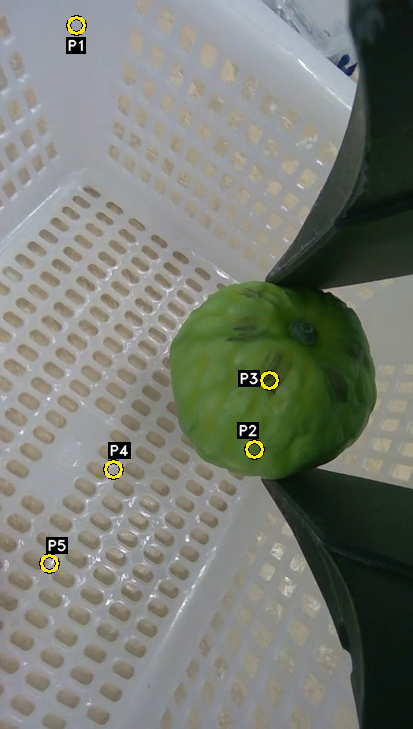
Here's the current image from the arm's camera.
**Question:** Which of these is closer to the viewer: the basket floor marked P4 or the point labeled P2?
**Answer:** The point labeled P2

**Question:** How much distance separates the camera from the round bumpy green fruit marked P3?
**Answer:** Around 0.104 m

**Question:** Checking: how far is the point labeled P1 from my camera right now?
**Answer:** Around 0.148 m

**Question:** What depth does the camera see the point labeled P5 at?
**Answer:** Around 0.170 m

